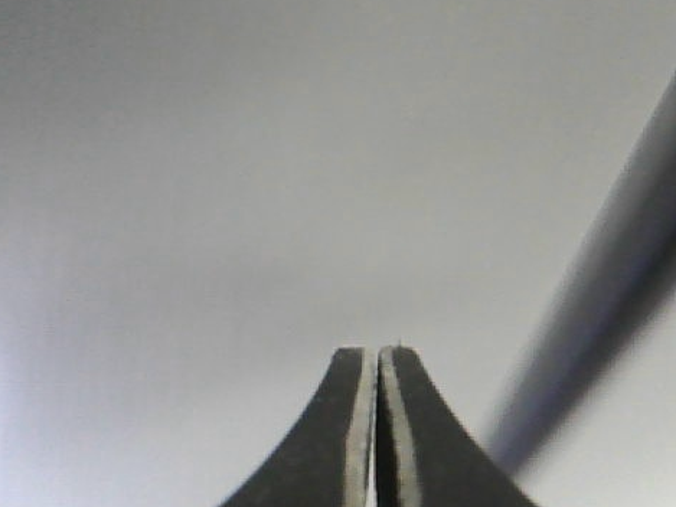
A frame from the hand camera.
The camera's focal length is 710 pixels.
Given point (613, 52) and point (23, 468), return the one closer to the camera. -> point (613, 52)
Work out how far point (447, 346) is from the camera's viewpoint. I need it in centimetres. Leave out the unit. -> 22.0
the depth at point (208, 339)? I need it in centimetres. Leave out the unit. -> 17.1
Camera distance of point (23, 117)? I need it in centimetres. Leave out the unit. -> 11.1
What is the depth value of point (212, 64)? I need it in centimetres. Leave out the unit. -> 11.5
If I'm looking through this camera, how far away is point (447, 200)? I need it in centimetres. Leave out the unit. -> 16.2
